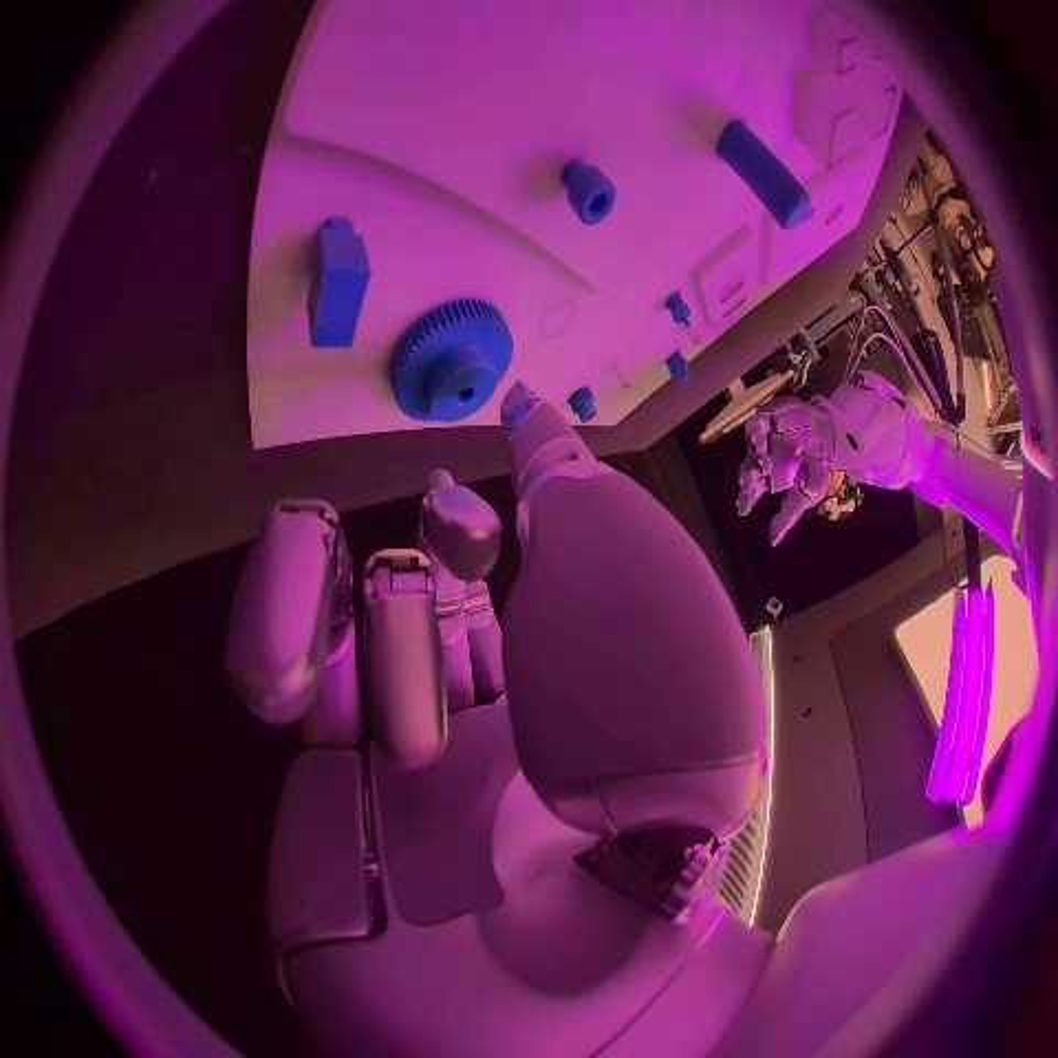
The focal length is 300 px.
What's the gear at (x=450, y=360)'s width (inches)? Round it. Answer in JSON.
=> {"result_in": 2}
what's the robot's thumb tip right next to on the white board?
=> it's next to the big blue gear.
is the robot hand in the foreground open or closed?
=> it looks open, with the fingers curled a bit and nothing gripped.
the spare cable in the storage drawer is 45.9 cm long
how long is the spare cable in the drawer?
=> 45.9 cm
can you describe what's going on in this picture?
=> a robot hand is seen up close, reaching toward a pale board that holds several blue parts, including toothed and cylindrical ones. another robotic hand is off to the right, with cables and equipment behind it. the whole scene is lit in pink and purple.
